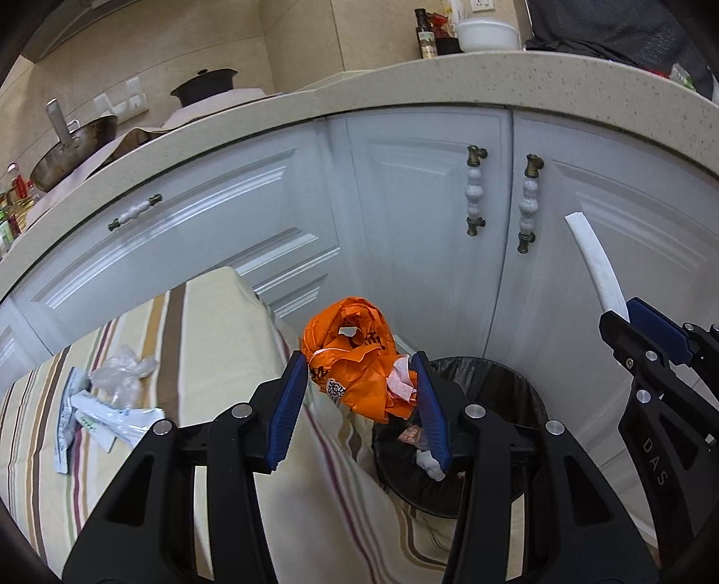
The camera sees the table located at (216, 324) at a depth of 256 mm.
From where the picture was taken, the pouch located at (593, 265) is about 117 mm away.
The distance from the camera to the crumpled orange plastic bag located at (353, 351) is 108 mm.
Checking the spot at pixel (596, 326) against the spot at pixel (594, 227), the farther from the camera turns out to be the spot at pixel (596, 326).
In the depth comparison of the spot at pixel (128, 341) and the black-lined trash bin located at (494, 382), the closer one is the spot at pixel (128, 341).
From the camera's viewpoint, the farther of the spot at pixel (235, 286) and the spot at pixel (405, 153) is the spot at pixel (405, 153).
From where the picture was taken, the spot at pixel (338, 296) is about 744 mm away.
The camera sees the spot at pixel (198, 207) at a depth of 435 mm.
